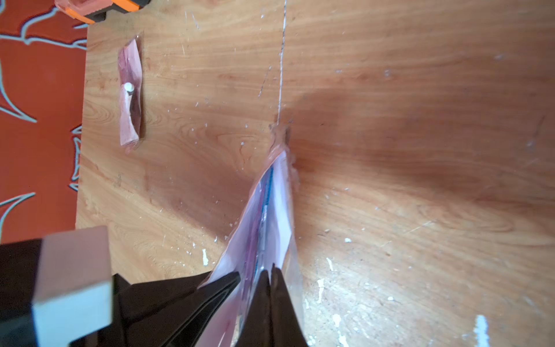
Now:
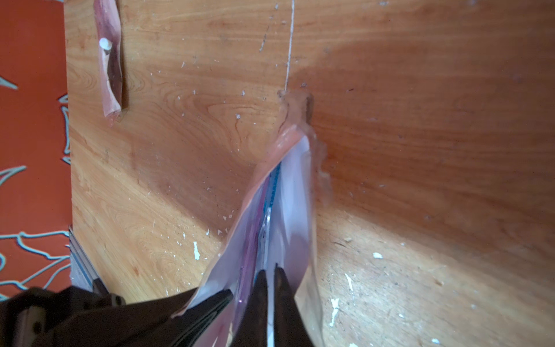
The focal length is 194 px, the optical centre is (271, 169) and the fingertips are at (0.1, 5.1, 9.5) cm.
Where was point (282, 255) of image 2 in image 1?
[275, 250]
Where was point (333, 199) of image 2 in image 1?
[314, 200]
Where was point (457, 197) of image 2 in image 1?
[392, 192]
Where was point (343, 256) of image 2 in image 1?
[324, 244]
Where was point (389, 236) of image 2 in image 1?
[354, 224]
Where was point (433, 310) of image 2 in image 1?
[387, 275]
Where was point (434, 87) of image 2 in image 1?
[372, 123]
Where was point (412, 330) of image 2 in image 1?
[375, 293]
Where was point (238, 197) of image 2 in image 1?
[242, 206]
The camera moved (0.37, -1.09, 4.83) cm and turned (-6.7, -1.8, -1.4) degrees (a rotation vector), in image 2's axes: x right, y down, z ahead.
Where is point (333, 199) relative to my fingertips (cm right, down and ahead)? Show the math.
Match in image 1: (314, 200)
Lens distortion: small
With the camera's turn undone = (314, 200) rotated by (6.7, 1.8, 1.4) degrees = (319, 178)
Shift in y = 178 - 199 = -21 px
Pixels from centre = 178 - 169 = 9 px
Depth = (focal length · move down - pixels from centre · move ahead) / shift = (194 · (-1.09) - 9 · 4.83) / (-21) = (-211.46 - 43.47) / (-21) = -254.93 / (-21) = 12.1 cm
Right of the camera ≈ 3.9 cm
Down from the camera ≈ 1.7 cm
From the fingertips = (right, down, depth) - fingertips = (3.9, 1.7, 12.1) - (0.1, 5.1, 9.5) = (3.8, -3.4, 2.6) cm
If I closed now, would that point be between the fingertips? no
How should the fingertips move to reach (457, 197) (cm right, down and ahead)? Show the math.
Match in image 1: (392, 192)
Lens distortion: small
With the camera's turn undone = (392, 192) rotated by (6.7, 1.8, 1.4) degrees = (399, 172)
Shift in x = 399 - 457 = -58 px
Pixels from centre = 399 - 271 = 128 px
Depth = (focal length · move right - pixels from centre · move ahead) / shift = (194 · 0.37 - 128 · 4.83) / (-58) = (71.78 - 618.24) / (-58) = -546.46 / (-58) = 9.4 cm
Right of the camera = (x - centre x) · depth / focal length = (457 - 271) · 9.4 / 194 = 9.0 cm
Down from the camera = (y - centre y) · depth / focal length = (197 - 169) · 9.4 / 194 = 1.4 cm
From the fingertips = (right, down, depth) - fingertips = (9.0, 1.4, 9.4) - (0.1, 5.1, 9.5) = (8.9, -3.7, -0.1) cm
If I closed now, would that point be between the fingertips? no
